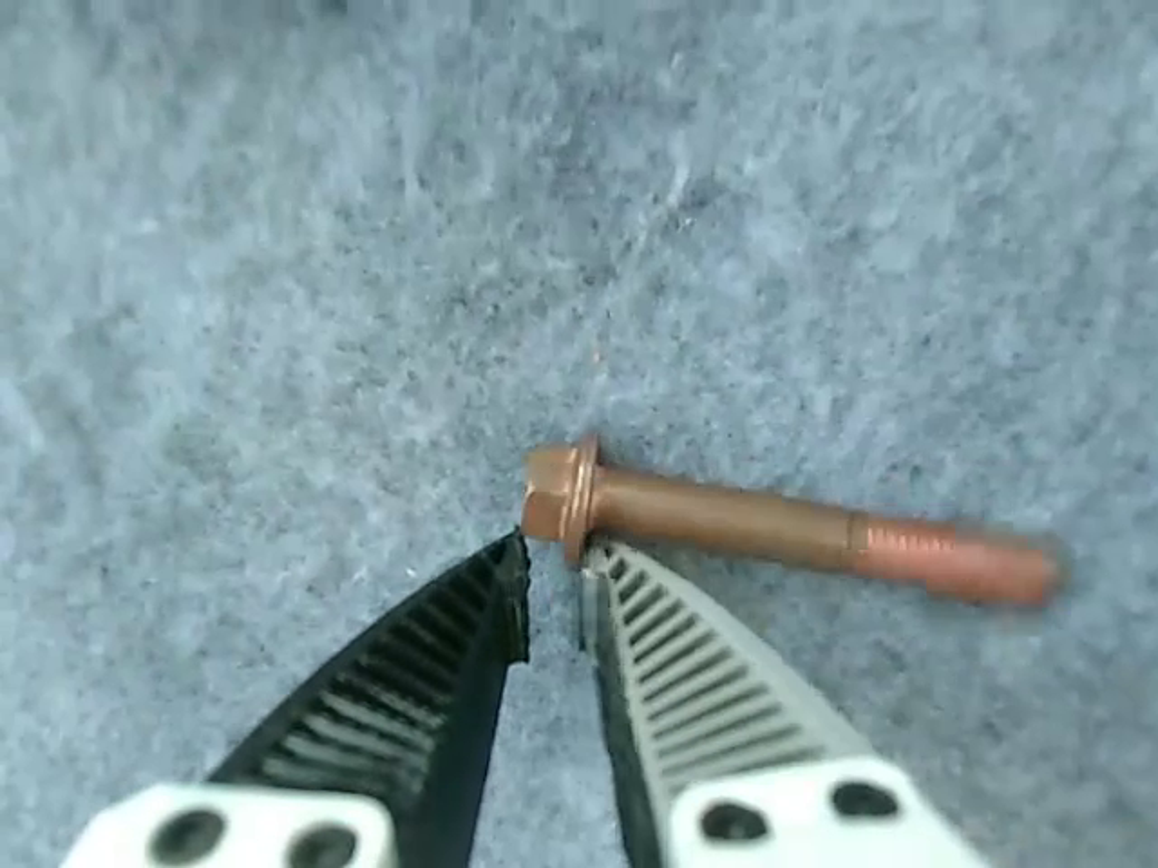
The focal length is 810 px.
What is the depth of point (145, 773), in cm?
15.1
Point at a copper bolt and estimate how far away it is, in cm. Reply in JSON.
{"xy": [778, 532], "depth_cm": 11.7}
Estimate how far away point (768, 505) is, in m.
0.118
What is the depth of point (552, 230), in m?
0.118
